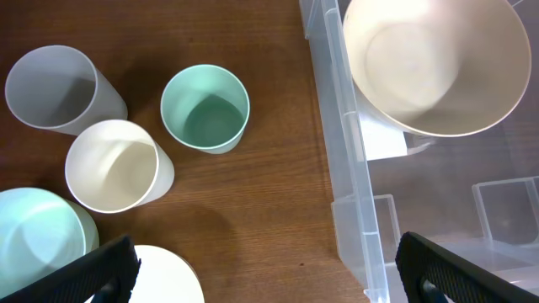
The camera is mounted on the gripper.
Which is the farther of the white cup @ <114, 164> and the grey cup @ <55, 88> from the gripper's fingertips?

The grey cup

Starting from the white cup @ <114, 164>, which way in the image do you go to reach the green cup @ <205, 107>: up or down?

Up

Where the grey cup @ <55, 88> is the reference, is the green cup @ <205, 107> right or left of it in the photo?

Right

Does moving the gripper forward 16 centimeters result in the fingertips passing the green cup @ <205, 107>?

Nope

